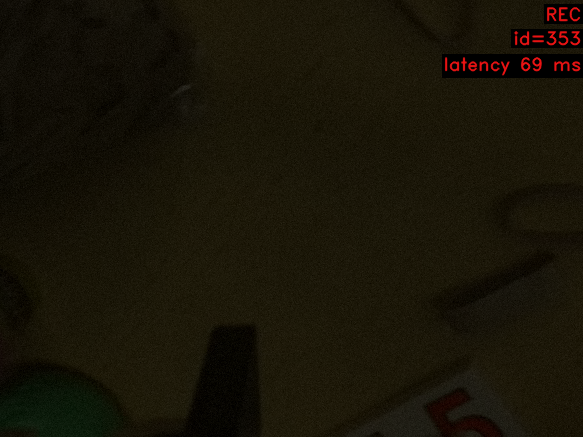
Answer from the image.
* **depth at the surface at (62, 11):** 312 mm.
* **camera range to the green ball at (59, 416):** 436 mm.
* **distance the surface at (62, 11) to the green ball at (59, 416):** 201 mm.
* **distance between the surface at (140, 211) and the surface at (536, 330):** 183 mm.
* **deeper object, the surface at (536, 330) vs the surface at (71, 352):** The surface at (71, 352).
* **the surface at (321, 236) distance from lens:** 418 mm.
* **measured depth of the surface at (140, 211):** 439 mm.
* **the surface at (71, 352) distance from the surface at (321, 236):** 148 mm.
